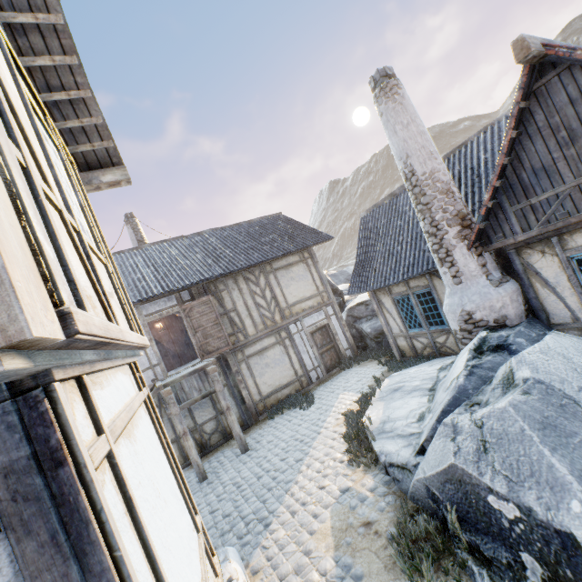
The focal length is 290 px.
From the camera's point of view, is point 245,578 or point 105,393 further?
point 245,578

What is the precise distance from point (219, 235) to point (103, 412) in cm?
1341

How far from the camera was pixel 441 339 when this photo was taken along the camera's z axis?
30.6 feet

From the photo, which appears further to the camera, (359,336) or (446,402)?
(359,336)

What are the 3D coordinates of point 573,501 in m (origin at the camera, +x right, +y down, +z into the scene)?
(2.56, 1.91, 2.63)

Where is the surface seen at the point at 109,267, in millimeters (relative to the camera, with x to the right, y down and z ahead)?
(-2077, -266, 3332)

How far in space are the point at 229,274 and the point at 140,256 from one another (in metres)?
4.42

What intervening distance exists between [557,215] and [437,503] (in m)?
5.36

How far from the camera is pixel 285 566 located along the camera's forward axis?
15.0 ft

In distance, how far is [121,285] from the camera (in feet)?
13.7

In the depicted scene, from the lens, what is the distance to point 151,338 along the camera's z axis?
10.3 meters

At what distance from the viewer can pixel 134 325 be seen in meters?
3.54

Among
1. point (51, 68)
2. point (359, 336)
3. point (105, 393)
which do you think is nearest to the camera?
point (105, 393)

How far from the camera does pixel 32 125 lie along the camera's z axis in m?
2.39

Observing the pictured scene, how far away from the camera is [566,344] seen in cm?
483

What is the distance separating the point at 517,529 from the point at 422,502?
1.67 metres

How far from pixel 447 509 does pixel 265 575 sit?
301cm

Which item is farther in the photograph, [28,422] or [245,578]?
[245,578]

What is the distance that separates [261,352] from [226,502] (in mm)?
5669

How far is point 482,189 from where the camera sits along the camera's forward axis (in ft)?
25.2

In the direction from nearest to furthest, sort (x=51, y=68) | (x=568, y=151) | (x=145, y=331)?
1. (x=51, y=68)
2. (x=568, y=151)
3. (x=145, y=331)

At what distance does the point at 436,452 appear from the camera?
4.20 meters

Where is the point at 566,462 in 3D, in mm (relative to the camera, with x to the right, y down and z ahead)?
(2740, 1707, 2898)
